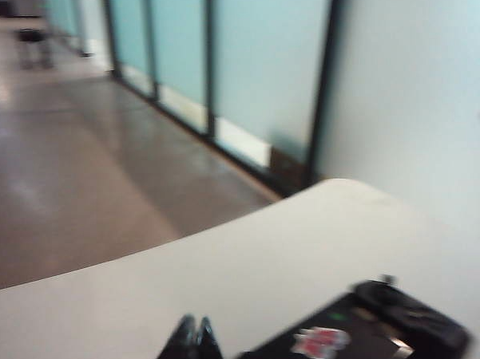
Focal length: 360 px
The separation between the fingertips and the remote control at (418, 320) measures 31 centimeters.
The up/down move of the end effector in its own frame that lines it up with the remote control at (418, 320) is 19 centimeters down.
